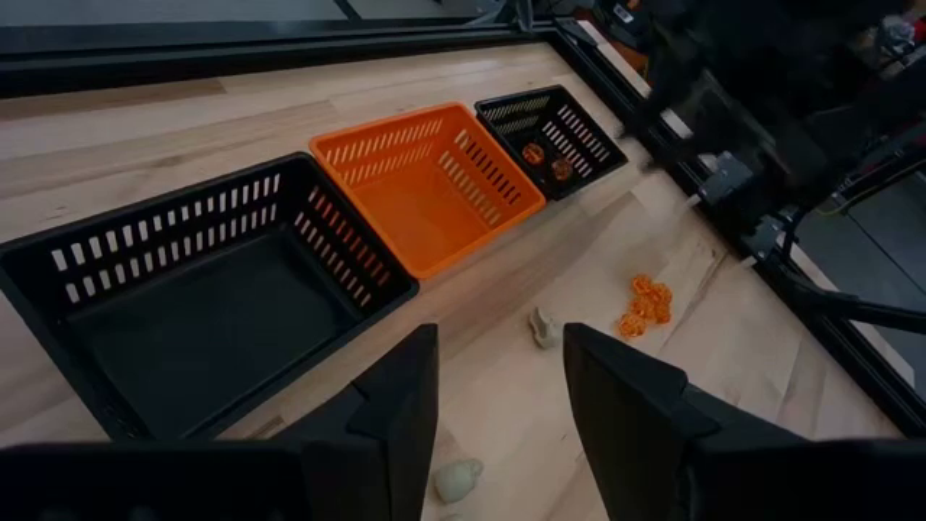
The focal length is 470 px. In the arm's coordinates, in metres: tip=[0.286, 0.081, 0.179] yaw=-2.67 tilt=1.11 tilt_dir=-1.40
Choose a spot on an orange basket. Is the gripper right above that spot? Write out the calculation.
Orange basket: pixel (427, 180)
Where the gripper would land: (300, 502)
Gap right in the image ≈ 0.050 m
Gap up in the image ≈ 0.256 m
Image right, in the arm's axes = (cos(yaw), sin(yaw)) = (cos(-2.67), sin(-2.67)) = (-0.891, -0.454)
Image up, in the arm's axes = (-sin(yaw), cos(yaw)) = (0.454, -0.891)
Move = gap right × image right + gap up × image up = 0.050 × (-0.891, -0.454) + 0.256 × (0.454, -0.891) = (0.072, -0.251) m
Goal = tip + move = (0.286, 0.081) + (0.072, -0.251) = (0.358, -0.170) m
Distance to move = √(0.072² + (-0.251)²) = 0.261 m
Lined up (within 0.02 m)? 0.261 ≥ 0.02, so no
